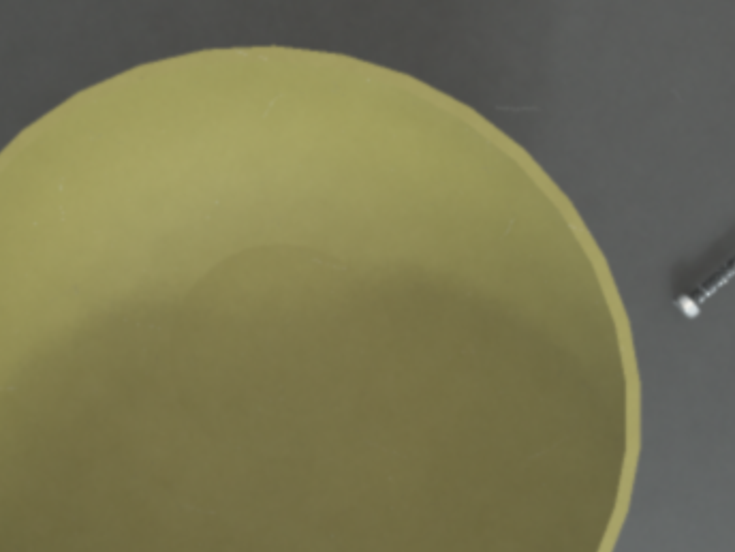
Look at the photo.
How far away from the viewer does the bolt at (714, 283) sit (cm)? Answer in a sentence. Measured from the camera, the bolt at (714, 283) is 25.7cm away.
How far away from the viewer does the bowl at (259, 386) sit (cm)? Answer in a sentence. Measured from the camera, the bowl at (259, 386) is 26.0cm away.
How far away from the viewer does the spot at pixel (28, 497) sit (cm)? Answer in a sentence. Measured from the camera, the spot at pixel (28, 497) is 23.0cm away.
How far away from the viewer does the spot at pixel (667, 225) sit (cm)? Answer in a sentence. Measured from the camera, the spot at pixel (667, 225) is 25.9cm away.
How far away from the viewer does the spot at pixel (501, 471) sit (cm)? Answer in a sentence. Measured from the camera, the spot at pixel (501, 471) is 24.3cm away.
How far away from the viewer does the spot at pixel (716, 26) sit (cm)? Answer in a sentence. Measured from the camera, the spot at pixel (716, 26) is 25.0cm away.
